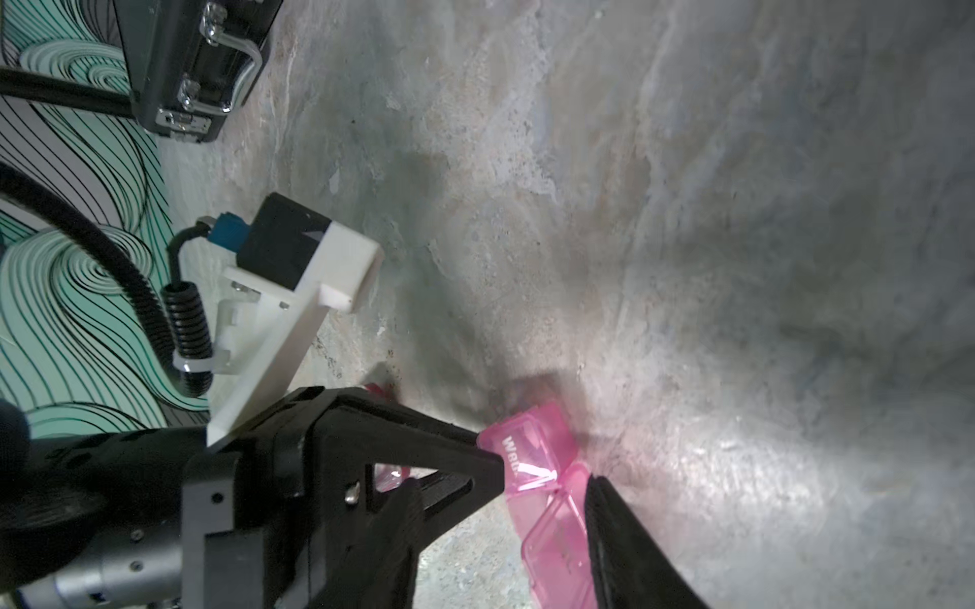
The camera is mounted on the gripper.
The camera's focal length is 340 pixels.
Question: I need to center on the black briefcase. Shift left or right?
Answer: left

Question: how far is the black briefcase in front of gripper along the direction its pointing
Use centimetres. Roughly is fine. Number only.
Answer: 28

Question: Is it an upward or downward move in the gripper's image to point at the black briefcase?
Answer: up

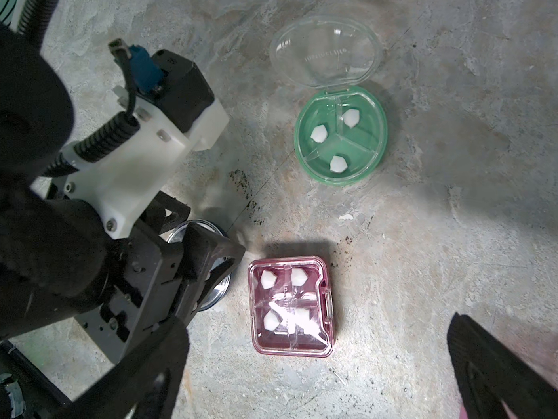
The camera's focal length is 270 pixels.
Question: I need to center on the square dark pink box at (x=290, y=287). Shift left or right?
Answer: left

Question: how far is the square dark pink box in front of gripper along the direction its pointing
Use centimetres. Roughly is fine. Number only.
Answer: 9

